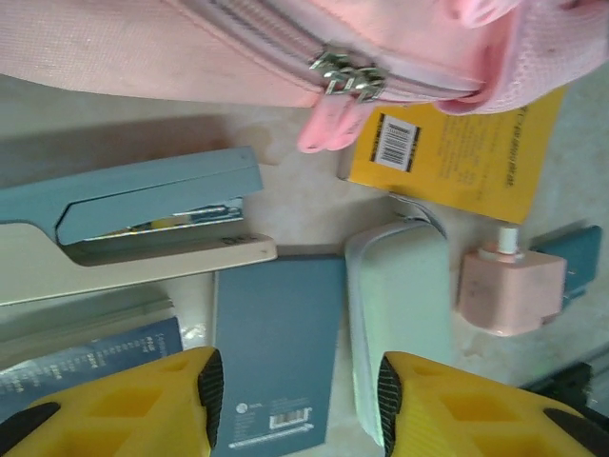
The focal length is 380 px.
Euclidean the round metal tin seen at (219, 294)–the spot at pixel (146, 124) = No round metal tin visible.
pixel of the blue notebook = (276, 343)
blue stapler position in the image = (132, 220)
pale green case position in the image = (401, 314)
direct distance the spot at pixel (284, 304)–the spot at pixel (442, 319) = 12.0 centimeters.
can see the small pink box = Yep.
